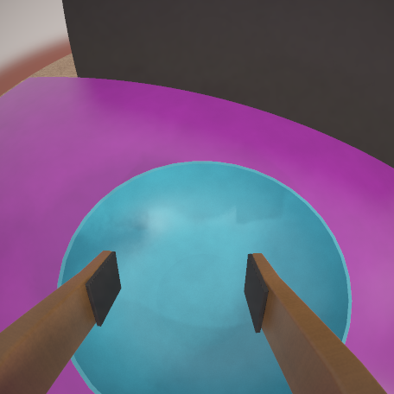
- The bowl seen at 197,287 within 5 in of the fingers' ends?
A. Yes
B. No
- A
